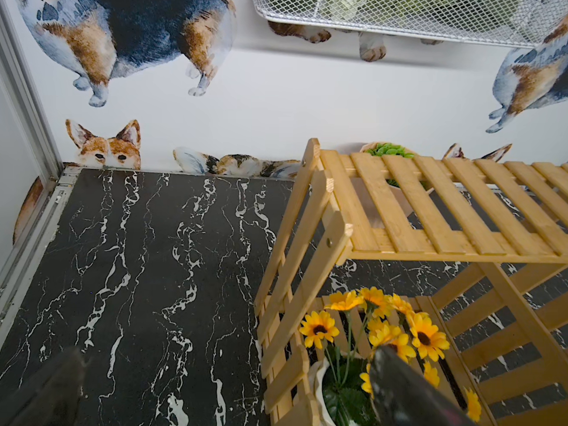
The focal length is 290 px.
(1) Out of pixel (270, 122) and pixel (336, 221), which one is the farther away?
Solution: pixel (270, 122)
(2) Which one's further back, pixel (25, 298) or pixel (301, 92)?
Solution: pixel (301, 92)
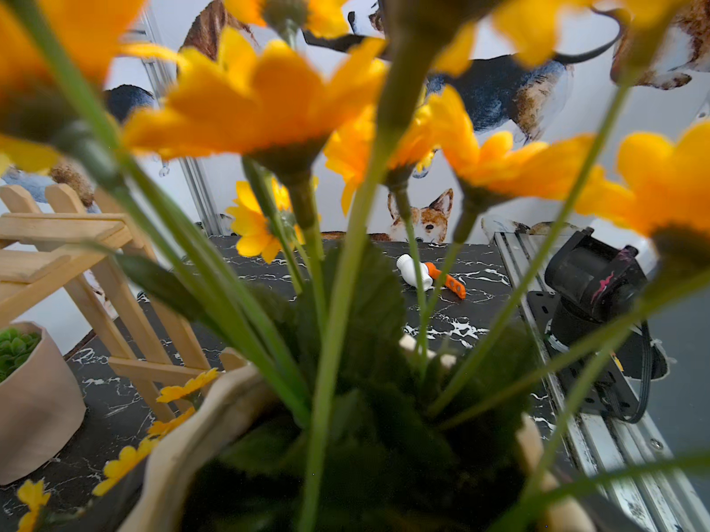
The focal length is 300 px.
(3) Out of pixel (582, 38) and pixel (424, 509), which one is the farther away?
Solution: pixel (582, 38)
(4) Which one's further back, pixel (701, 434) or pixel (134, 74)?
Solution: pixel (134, 74)
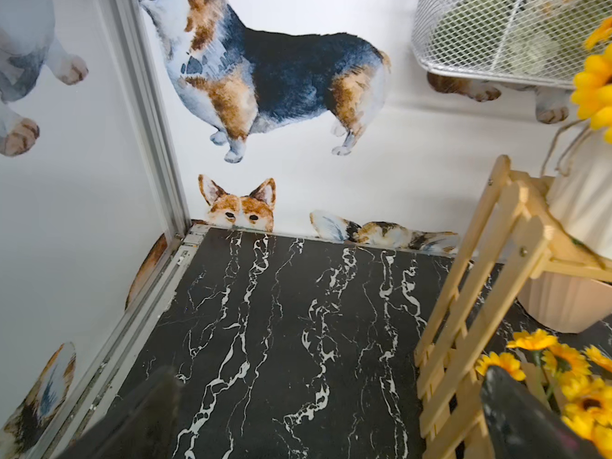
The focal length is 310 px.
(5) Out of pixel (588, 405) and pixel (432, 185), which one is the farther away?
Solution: pixel (432, 185)
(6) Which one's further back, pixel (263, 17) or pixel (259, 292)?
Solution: pixel (259, 292)
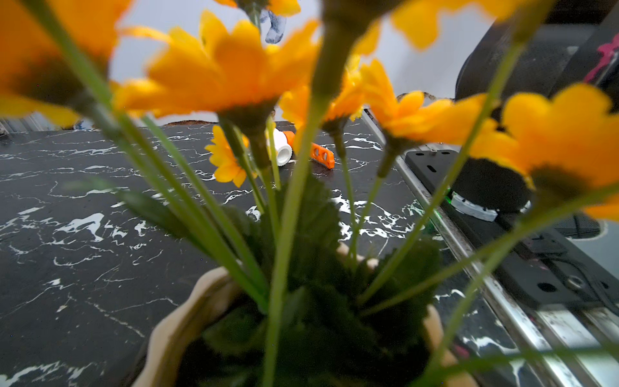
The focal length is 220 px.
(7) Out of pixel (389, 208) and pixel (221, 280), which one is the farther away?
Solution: pixel (389, 208)
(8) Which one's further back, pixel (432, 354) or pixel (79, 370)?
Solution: pixel (79, 370)
